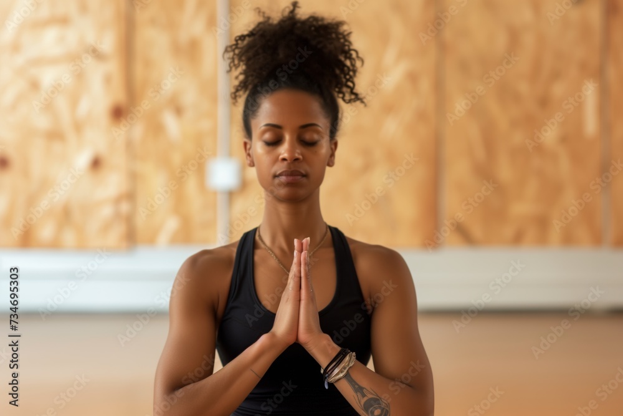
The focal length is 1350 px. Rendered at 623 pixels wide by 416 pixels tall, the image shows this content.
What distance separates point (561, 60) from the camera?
9.34 metres

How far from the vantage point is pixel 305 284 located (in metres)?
2.64

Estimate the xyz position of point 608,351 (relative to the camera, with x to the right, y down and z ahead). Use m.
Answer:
(1.57, 0.76, 7.12)

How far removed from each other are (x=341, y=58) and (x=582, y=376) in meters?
3.31

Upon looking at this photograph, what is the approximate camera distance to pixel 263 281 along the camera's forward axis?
288 centimetres

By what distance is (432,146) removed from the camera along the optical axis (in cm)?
930

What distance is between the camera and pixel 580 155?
9375 mm

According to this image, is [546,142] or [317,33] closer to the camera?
[317,33]

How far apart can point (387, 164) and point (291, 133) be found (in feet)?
21.1

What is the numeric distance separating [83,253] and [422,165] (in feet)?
7.85

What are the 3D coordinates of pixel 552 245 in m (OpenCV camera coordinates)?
(1.68, 0.26, 9.40)

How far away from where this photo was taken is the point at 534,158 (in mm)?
9367

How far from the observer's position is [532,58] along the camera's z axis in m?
9.32

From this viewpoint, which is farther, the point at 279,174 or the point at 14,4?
the point at 14,4

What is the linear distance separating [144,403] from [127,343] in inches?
91.5

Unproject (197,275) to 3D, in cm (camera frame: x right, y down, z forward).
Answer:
(-24, 14, 281)

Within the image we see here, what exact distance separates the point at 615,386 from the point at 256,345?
3.47 metres

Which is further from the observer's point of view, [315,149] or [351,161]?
[351,161]

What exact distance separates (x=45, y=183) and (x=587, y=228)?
374cm

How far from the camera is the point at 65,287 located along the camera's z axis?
9117 mm

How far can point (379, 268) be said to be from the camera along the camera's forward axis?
2.87 meters
